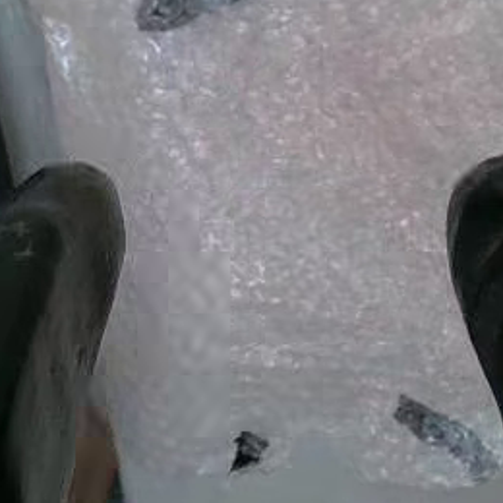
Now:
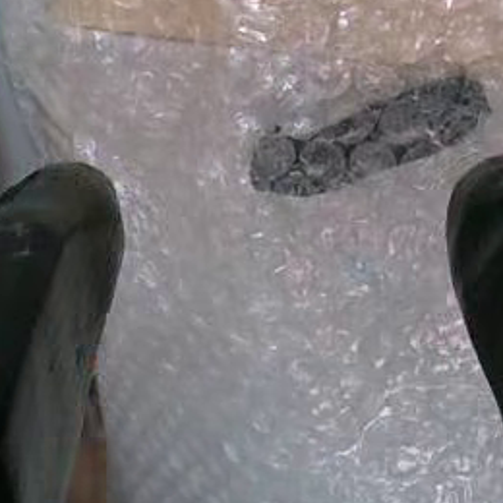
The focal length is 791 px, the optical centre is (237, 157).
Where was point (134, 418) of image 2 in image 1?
hidden
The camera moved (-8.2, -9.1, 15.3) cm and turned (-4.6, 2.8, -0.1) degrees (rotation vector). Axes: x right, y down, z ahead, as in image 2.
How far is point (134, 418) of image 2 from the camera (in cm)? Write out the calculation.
Same point in image 1: hidden, so can't triangulate
Depth ~ 28.4 cm
